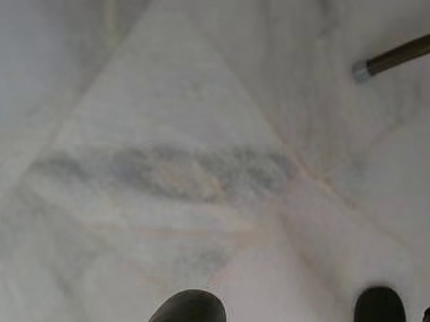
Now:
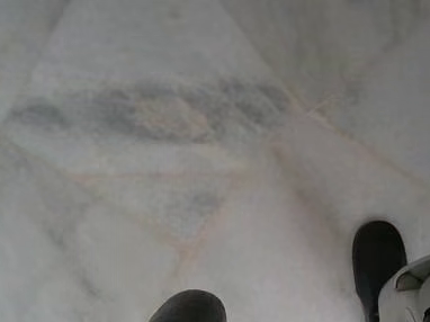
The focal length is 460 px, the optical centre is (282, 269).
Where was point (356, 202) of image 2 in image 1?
[356, 267]
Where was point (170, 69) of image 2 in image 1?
[188, 134]
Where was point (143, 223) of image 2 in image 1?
[149, 275]
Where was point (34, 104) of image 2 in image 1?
[57, 157]
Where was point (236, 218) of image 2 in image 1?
[240, 277]
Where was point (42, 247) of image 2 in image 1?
[49, 292]
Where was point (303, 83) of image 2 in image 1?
[311, 154]
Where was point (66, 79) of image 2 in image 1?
[90, 137]
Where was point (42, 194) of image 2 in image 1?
[54, 241]
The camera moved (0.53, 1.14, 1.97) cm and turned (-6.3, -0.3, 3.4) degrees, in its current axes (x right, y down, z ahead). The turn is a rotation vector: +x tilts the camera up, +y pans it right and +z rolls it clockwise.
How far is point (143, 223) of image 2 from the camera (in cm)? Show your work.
Match in image 1: (149, 275)
Lens distortion: small
With the camera's turn undone = (149, 275) rotated by (6.3, 0.3, -3.4) degrees = (150, 232)
Disparity in y = 232 − 223 = 9 px, too small to triangulate
Depth ≈ 64.3 cm
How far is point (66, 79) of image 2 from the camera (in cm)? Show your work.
Match in image 1: (90, 137)
Lens distortion: small
With the camera's turn undone = (90, 137) rotated by (6.3, 0.3, -3.4) degrees = (76, 93)
Disparity in y = 93 − 79 = 14 px
Pixels from centre = 93 − 269 = -176 px
Depth = (focal length × move down − pixels from centre × move ahead) ÷ disparity = (460 × 1.14 − (-176) × 1.97) ÷ 14 = (524.4 − (-346.72)) ÷ 14 = 871.12 ÷ 14 = 62.2 cm
